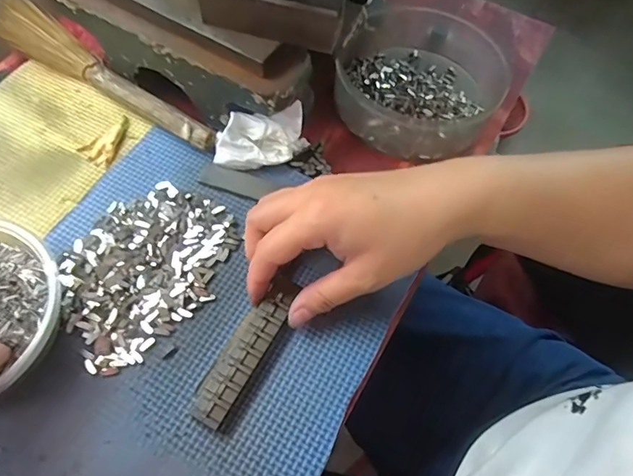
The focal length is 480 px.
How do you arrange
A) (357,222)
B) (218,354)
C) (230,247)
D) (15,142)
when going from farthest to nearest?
(15,142), (230,247), (218,354), (357,222)

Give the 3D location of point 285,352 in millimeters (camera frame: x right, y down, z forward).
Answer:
(-19, 71, 296)

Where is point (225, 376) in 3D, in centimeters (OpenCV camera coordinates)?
(-5.3, 8.1, 27.5)

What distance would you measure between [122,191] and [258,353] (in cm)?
16.1

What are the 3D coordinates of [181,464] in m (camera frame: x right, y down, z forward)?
(-0.075, 0.126, 0.261)

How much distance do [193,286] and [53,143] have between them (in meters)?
0.168

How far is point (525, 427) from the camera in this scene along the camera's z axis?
12.55 inches

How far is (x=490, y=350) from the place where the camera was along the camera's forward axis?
0.421 m

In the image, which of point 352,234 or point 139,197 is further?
point 139,197

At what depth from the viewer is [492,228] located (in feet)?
0.929

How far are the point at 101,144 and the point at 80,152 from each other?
18 mm

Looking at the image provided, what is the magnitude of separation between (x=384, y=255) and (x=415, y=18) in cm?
27.0

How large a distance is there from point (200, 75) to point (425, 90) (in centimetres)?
19.4

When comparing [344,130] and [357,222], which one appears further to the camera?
[344,130]

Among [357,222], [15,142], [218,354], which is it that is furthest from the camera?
[15,142]

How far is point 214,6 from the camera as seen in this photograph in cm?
30.7

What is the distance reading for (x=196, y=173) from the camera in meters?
0.356

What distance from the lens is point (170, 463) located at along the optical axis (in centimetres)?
26.1

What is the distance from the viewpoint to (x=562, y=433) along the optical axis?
30.4 cm

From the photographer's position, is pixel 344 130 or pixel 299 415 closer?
pixel 299 415

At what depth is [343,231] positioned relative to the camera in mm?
259

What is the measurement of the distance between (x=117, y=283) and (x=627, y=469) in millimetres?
284

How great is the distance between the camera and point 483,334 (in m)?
0.432
